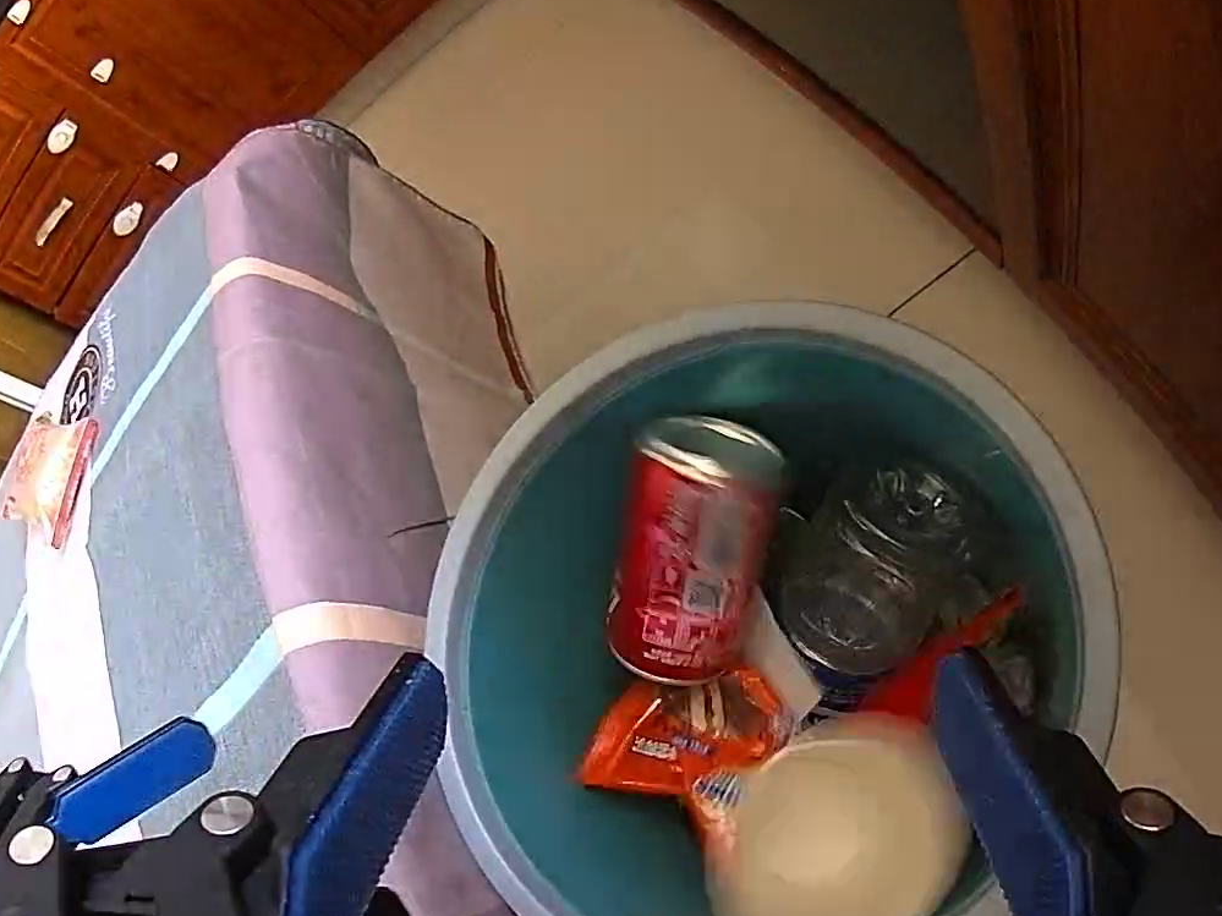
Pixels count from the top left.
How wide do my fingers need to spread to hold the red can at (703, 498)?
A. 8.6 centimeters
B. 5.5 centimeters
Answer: B. 5.5 centimeters
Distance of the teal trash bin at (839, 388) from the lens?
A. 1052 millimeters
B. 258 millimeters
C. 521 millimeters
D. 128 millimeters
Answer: B. 258 millimeters
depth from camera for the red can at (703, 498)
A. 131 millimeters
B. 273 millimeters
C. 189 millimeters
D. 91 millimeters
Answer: B. 273 millimeters
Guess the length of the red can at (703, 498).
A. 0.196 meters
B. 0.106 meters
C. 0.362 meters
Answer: B. 0.106 meters
